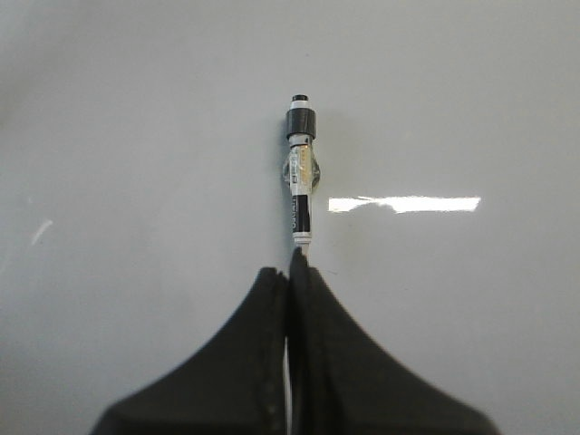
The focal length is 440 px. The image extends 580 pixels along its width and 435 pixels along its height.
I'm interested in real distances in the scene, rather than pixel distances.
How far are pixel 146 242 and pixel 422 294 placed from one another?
0.744 ft

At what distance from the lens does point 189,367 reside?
72 millimetres

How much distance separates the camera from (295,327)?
0.341 ft

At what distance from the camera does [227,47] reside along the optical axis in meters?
0.38

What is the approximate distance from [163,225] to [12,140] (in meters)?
0.15

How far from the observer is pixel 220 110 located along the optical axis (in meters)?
0.37

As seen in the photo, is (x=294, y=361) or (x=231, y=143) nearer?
(x=294, y=361)

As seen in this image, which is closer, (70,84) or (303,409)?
(303,409)

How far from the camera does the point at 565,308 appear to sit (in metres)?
0.35

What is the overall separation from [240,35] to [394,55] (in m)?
0.13

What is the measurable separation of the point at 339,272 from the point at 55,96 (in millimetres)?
279

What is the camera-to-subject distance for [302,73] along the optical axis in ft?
1.23

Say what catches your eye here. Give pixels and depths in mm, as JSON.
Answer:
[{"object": "board", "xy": [137, 136], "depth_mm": 374}, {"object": "black-and-white marker", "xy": [301, 177], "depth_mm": 346}]

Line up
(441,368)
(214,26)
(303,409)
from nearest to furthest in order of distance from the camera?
1. (303,409)
2. (441,368)
3. (214,26)

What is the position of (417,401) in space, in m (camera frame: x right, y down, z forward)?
(0.018, 0.028, 0.062)

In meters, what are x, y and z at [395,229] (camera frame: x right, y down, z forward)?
(0.085, 0.026, 0.360)

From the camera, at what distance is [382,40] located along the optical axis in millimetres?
376

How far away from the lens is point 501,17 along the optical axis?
1.230ft
